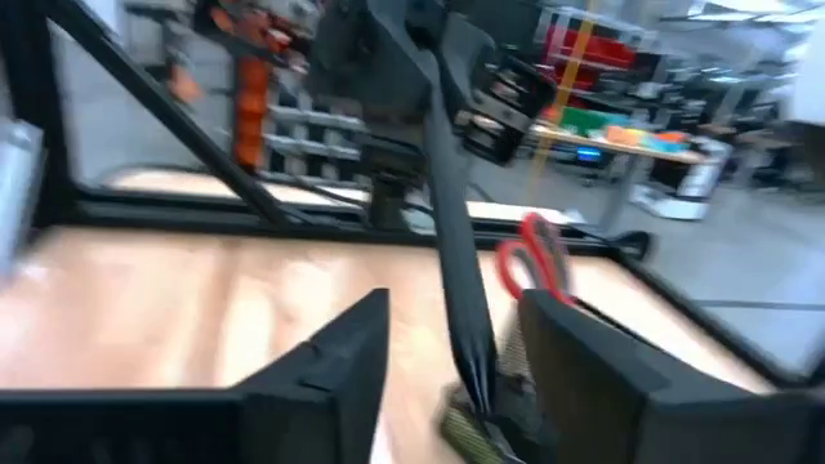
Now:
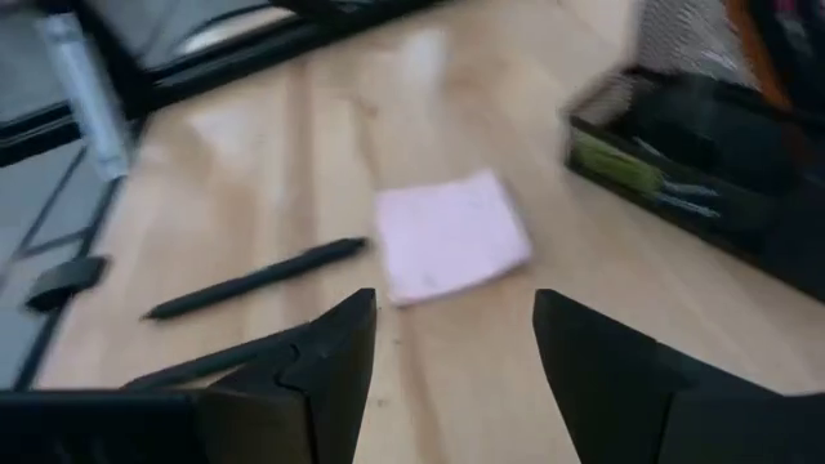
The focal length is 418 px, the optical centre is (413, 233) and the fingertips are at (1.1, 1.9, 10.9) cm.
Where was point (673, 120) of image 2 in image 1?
[514, 418]
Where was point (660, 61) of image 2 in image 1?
[512, 370]
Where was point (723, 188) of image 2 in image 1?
out of view
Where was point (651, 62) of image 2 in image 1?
[507, 371]
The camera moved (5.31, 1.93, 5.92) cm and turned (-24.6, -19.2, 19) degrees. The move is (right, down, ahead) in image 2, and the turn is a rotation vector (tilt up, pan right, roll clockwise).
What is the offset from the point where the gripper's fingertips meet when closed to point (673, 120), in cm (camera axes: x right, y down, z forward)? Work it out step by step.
Match in image 1: (514, 418)
Lens distortion: small
Corrected for the turn = (514, 418) rotated by (24.6, 19.2, -19) degrees = (699, 172)
Shift in y = 172 - 120 = 52 px
Pixels from centre = 172 - 233 = -61 px
Depth = (focal length · move down - pixels from centre · move ahead) / shift = (418 · 1.93 - (-61) · 5.92) / 52 = (806.74 - (-361.12)) / 52 = 1167.86 / 52 = 22.5 cm
Right of the camera = (x - centre x) · depth / focal length = (673 - 413) · 22.5 / 418 = 14.0 cm
Down from the camera = (y - centre y) · depth / focal length = (120 - 233) · 22.5 / 418 = -6.1 cm
Offset = (right, down, depth) - fingertips = (14.0, -6.1, 22.5) - (1.1, 1.9, 10.9) = (12.9, -8.0, 11.6) cm
Between the fingers? no
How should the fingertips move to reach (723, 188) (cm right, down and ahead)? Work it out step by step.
Match in image 1: out of view, so can't triangulate
Estimated depth ≈ 17.1 cm
Right of the camera = (x - centre x) · depth / focal length = (723 - 413) · 17.1 / 418 = 12.7 cm
Down from the camera = (y - centre y) · depth / focal length = (188 - 233) · 17.1 / 418 = -1.8 cm
Offset = (right, down, depth) - fingertips = (12.7, -1.8, 17.1) - (1.1, 1.9, 10.9) = (11.6, -3.7, 6.2) cm
Between the fingers? no
